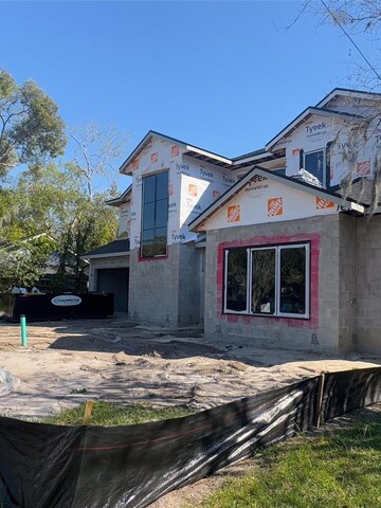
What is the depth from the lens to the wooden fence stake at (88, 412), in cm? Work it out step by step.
Edge pixels: (90, 400), (86, 425)
Actual span across the view ≈ 18.6 cm
Apparent span = sqrt((90 - 86)^2 + (425 - 400)^2) = 25 px
Focal length ≈ 430 px
Depth = focal length * actual span / apparent span = 430 * 18.6 / 25 = 319.9 cm
